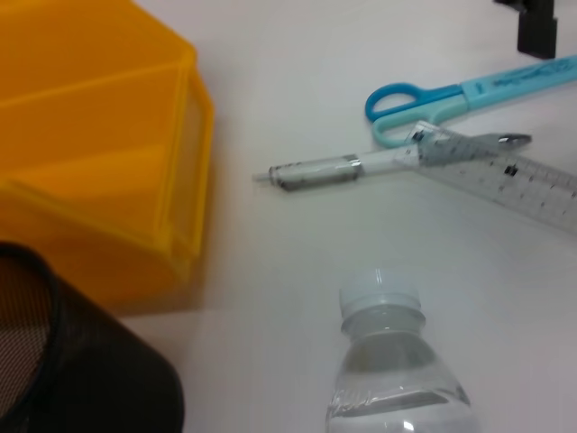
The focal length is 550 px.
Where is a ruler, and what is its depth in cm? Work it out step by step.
Pixel: (532, 188)
Endpoints: (486, 199), (504, 152)
Apparent span = sqrt((504 - 486)^2 + (199 - 152)^2) = 50 px
Physical span ≈ 2.6 cm
Distance = focal length * physical span / apparent span = 550 * 2.6 / 50 = 28.6 cm
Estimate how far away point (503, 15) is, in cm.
34.8
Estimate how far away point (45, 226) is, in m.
0.221
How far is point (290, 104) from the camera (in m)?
0.357
